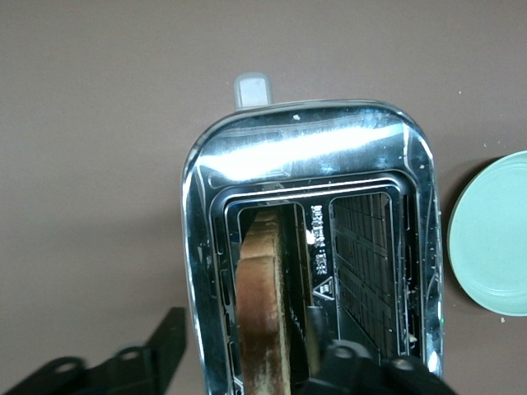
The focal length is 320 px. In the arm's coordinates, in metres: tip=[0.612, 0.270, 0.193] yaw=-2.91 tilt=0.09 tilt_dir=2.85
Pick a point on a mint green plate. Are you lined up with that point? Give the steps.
Mint green plate: at (487, 230)
Spot straight below the gripper: (246, 321)
Offset right in the picture ≈ 0.292 m
Offset up in the picture ≈ -0.006 m (measured parallel to the ground, though from here the point appears above the landing spot)
Picture right, in the arm's axes = (cos(yaw), sin(yaw)) = (cos(-2.91), sin(-2.91)) = (-0.973, -0.230)
Picture up, in the arm's axes = (-sin(yaw), cos(yaw)) = (0.230, -0.973)
Move = offset right · picture right + offset up · picture up = 0.292 · (-0.973, -0.230) + (-0.006) · (0.230, -0.973) = (-0.285, -0.061) m
Target = tip + move = (0.612, 0.270) + (-0.285, -0.061) = (0.327, 0.209) m
Length of the move = √((-0.285)² + (-0.061)²) = 0.291 m
Lined up (within 0.02 m)? 0.291 ≥ 0.02, so no
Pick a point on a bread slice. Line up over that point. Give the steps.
Bread slice: at (260, 288)
Spot straight below the gripper: (246, 321)
Offset right in the picture ≈ 0.007 m
Offset up in the picture ≈ 0.025 m
Picture right, in the arm's axes = (cos(yaw), sin(yaw)) = (cos(-2.91), sin(-2.91)) = (-0.973, -0.230)
Picture up, in the arm's axes = (-sin(yaw), cos(yaw)) = (0.230, -0.973)
Move = offset right · picture right + offset up · picture up = 0.007 · (-0.973, -0.230) + 0.025 · (0.230, -0.973) = (-0.001, -0.026) m
Target = tip + move = (0.612, 0.270) + (-0.001, -0.026) = (0.611, 0.244) m
Length of the move = √((-0.001)² + (-0.026)²) = 0.026 m
Lined up before moving (within 0.02 m)? 0.026 ≥ 0.02, so no
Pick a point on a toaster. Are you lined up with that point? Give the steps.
Toaster: at (344, 166)
Spot straight below the gripper: (246, 321)
Offset right in the picture ≈ 0.056 m
Offset up in the picture ≈ 0.078 m
Picture right, in the arm's axes = (cos(yaw), sin(yaw)) = (cos(-2.91), sin(-2.91)) = (-0.973, -0.230)
Picture up, in the arm's axes = (-sin(yaw), cos(yaw)) = (0.230, -0.973)
Move = offset right · picture right + offset up · picture up = 0.056 · (-0.973, -0.230) + 0.078 · (0.230, -0.973) = (-0.037, -0.089) m
Target = tip + move = (0.612, 0.270) + (-0.037, -0.089) = (0.575, 0.181) m
Length of the move = √((-0.037)² + (-0.089)²) = 0.096 m
Lined up (within 0.02 m)? 0.096 ≥ 0.02, so no
